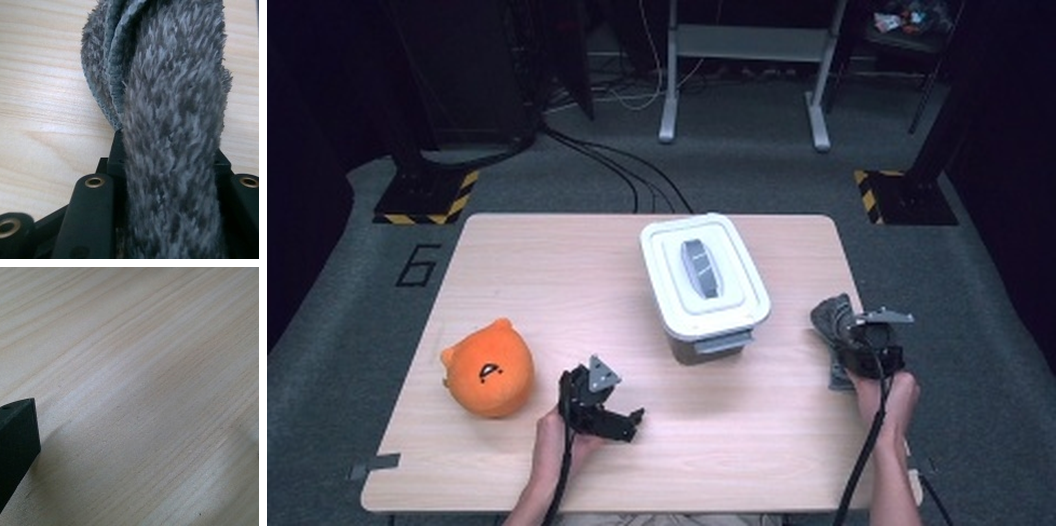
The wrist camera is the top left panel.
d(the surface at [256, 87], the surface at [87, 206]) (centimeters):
14.4
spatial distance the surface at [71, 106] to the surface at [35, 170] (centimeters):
4.4
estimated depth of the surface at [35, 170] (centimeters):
13.2
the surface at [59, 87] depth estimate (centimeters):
15.4
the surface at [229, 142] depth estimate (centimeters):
14.0
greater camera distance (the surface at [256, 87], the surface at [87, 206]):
surface at [256, 87]
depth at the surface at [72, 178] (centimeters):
13.0
